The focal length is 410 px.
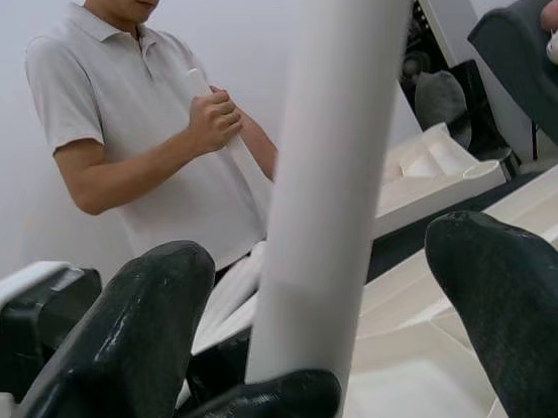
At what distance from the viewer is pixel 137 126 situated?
2.882 ft

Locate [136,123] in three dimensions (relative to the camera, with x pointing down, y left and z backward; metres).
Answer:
(-0.184, 0.304, -0.878)

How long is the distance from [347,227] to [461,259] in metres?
0.03

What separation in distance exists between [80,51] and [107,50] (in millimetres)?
53

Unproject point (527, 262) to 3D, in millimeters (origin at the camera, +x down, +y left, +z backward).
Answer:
(9, -43, -69)

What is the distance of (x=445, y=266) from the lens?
0.310 feet

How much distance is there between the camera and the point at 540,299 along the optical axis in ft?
0.21

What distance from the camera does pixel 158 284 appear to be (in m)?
0.07

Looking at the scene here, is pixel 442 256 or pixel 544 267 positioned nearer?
pixel 544 267

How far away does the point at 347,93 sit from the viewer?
9.3 cm

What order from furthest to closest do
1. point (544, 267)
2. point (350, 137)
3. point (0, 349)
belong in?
point (0, 349) > point (350, 137) > point (544, 267)

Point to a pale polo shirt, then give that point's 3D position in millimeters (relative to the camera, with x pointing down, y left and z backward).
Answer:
(133, 135), at (-158, 309, -874)

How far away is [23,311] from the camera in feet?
0.47

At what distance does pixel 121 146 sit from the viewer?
869mm

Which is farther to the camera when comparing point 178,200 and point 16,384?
point 178,200

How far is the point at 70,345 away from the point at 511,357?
0.07 metres

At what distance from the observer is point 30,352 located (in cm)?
14.3
